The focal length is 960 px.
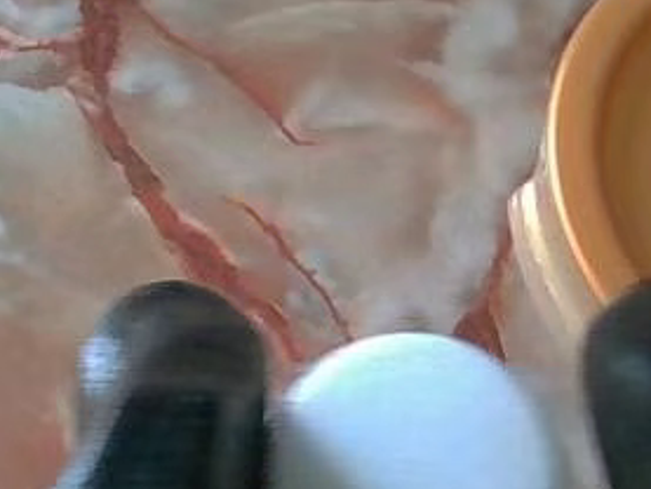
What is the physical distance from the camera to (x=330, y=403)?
0.097 metres

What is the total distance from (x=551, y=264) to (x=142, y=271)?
106mm

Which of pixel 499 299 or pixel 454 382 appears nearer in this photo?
pixel 454 382

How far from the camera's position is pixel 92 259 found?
24.4 cm

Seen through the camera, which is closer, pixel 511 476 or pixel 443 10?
pixel 511 476

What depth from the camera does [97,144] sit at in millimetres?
260

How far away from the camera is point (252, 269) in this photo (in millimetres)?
241

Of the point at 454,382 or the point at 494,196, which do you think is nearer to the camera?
the point at 454,382

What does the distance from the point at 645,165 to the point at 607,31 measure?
0.030 meters

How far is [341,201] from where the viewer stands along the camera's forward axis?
24.9cm

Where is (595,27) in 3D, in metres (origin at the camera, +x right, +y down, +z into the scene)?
(0.056, -0.045, 0.198)

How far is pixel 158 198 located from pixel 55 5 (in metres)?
0.073

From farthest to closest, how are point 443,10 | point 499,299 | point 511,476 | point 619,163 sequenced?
1. point 443,10
2. point 499,299
3. point 619,163
4. point 511,476

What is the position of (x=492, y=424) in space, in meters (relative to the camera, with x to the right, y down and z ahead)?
(0.017, 0.018, 0.094)

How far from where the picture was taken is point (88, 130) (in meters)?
0.262

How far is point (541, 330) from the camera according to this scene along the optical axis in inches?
9.14

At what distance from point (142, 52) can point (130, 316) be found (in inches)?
7.47

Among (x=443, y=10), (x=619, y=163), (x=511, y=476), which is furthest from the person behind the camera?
(x=443, y=10)

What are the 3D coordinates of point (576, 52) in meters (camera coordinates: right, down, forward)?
(0.052, -0.039, 0.196)

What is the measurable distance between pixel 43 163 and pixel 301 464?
18.5cm

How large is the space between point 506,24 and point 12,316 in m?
0.155

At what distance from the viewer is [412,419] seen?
9.4 centimetres

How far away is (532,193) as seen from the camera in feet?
0.633
